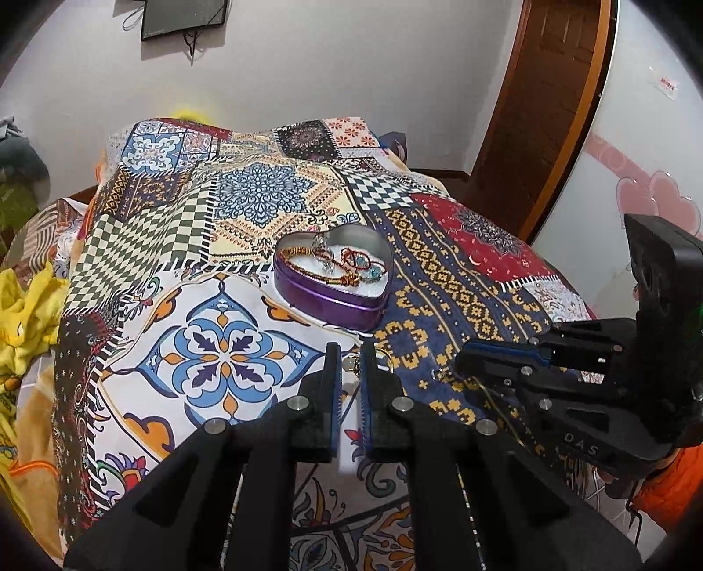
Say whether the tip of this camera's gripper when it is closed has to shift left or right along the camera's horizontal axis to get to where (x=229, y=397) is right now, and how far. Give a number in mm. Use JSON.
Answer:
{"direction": "left", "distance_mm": 62}

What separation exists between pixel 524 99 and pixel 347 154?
166.4cm

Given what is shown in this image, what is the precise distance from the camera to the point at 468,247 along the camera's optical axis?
0.969 feet

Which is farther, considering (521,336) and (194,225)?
(194,225)

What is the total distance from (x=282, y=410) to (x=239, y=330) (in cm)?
9.9

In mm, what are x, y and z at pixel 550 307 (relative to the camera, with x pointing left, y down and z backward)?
(-213, 26, -232)

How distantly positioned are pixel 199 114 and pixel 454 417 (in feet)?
4.783

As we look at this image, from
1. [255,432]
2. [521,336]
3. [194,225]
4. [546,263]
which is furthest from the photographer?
[546,263]

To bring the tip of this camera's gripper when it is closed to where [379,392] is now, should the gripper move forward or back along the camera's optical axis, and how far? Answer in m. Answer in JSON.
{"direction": "back", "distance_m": 0.044}

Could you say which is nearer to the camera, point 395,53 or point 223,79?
point 223,79

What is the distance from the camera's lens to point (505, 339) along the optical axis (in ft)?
0.665

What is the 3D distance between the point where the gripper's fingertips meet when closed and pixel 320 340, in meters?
0.054

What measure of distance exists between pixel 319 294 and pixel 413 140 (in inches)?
71.18

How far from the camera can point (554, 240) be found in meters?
0.950

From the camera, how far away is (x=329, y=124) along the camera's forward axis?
68.2 centimetres

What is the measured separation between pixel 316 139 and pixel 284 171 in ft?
1.271

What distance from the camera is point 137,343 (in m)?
0.133

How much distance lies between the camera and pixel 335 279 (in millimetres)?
190

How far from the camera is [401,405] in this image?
7.7 centimetres

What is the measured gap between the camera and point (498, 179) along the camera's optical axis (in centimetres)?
169.8

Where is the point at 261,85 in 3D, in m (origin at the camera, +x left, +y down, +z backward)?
(0.444, -0.963, -1.003)

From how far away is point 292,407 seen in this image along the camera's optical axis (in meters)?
0.076

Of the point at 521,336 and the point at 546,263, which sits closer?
the point at 521,336

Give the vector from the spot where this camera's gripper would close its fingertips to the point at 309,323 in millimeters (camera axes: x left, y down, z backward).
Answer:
(31, -5, -65)

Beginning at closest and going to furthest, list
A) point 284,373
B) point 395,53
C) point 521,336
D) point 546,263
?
point 284,373 < point 521,336 < point 546,263 < point 395,53

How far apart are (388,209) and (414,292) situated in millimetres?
141

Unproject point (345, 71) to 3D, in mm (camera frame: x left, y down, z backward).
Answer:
(38, -1121, -1109)
